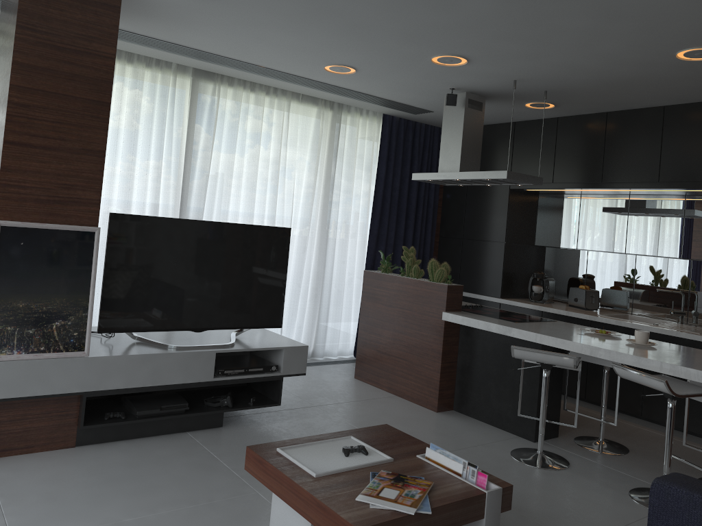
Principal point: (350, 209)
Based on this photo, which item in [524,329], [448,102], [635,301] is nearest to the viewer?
[524,329]

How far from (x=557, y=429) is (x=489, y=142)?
10.2ft

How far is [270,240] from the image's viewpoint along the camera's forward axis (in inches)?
164

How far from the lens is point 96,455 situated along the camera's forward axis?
3.22m

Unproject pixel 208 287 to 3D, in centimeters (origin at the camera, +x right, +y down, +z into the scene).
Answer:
(-92, 51, 389)

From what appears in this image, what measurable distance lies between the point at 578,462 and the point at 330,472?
2.09 metres

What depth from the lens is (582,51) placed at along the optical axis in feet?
12.3

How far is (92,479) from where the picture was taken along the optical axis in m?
2.94

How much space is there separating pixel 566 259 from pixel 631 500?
326 centimetres

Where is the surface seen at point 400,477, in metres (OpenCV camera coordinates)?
(0.20, 1.07, 2.41)

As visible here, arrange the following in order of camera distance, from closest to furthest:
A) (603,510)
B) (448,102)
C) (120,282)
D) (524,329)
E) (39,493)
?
1. (39,493)
2. (603,510)
3. (120,282)
4. (524,329)
5. (448,102)

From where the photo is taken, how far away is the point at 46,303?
3168 millimetres

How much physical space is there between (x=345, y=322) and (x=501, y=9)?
3846 mm

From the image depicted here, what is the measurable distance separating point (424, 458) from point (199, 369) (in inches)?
62.6

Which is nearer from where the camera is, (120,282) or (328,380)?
(120,282)

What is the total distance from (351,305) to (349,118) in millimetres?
1924

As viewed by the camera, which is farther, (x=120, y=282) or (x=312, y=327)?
(x=312, y=327)

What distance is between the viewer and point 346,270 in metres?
6.25

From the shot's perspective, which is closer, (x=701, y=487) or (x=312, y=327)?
(x=701, y=487)

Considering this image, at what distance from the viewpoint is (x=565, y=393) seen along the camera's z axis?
4150 mm

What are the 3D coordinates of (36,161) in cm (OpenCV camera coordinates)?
(-163, -25, 315)

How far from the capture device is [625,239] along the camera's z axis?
558 cm

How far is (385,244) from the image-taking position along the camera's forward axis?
6401 millimetres
